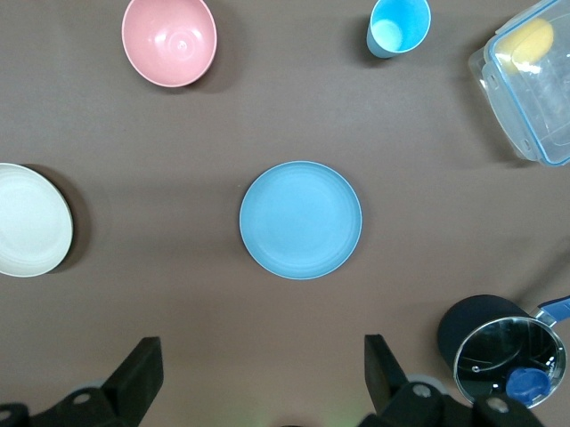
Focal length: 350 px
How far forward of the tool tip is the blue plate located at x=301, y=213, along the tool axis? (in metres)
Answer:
Roughly 0.416 metres
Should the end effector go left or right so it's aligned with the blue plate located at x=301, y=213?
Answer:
Right
